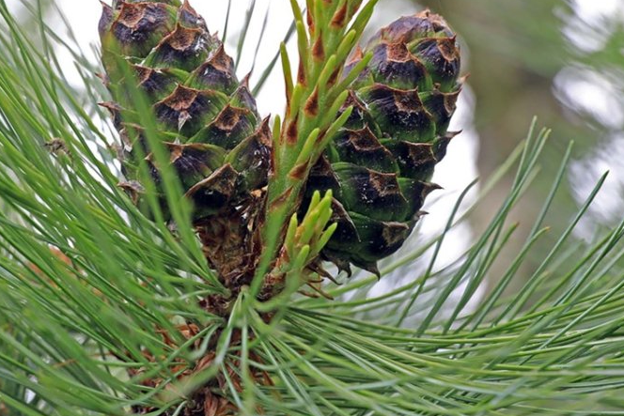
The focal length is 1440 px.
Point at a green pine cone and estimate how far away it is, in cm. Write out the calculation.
Position in the image: (389, 139)
Edges: (349, 263), (429, 13)
Apparent span = sqrt((429 - 349)^2 + (263 - 13)^2) = 262 px
True span: about 5.5 cm
Depth = focal length * true span / apparent span = 1440 * 5.5 / 262 = 30.2 cm
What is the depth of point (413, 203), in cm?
30.4
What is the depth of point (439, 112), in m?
0.303
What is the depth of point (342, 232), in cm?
30.2
